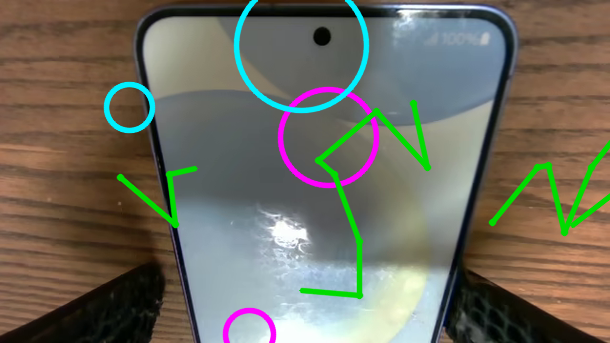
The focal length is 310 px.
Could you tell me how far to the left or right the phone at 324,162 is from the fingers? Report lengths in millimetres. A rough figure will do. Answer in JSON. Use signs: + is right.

{"right_mm": 5}

